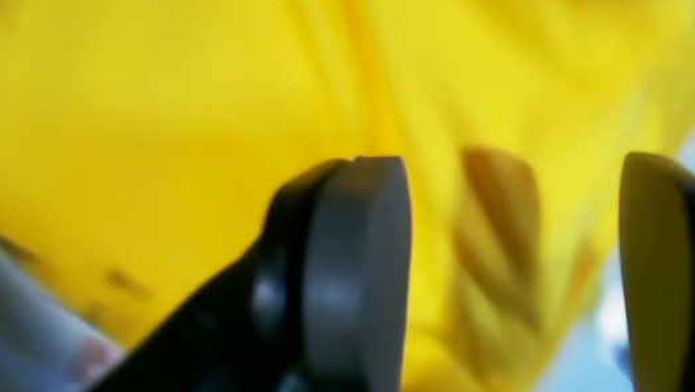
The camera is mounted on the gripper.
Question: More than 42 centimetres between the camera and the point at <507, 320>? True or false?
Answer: false

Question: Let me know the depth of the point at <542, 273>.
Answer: 19.8 centimetres

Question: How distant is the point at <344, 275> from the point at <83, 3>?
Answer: 18.9 centimetres

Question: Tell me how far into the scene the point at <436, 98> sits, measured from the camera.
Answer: 20.9 centimetres

